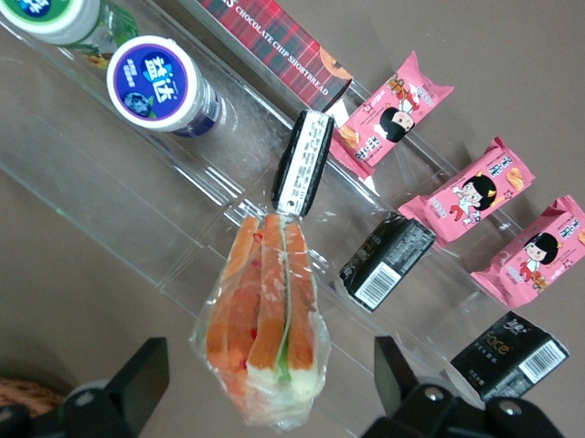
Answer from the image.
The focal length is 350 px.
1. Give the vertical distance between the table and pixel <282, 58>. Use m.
It's 0.111 m up.
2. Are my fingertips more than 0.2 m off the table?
Yep
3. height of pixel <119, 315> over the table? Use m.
Its height is 0.000 m.
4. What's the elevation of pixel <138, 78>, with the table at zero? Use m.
Its height is 0.168 m.
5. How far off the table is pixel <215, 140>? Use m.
It's 0.016 m up.
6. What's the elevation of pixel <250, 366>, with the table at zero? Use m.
It's 0.248 m up.
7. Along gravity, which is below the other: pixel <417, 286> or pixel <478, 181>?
It's pixel <417, 286>.
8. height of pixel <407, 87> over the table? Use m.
It's 0.066 m up.
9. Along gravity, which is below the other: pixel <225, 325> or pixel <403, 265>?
Pixel <403, 265> is lower.
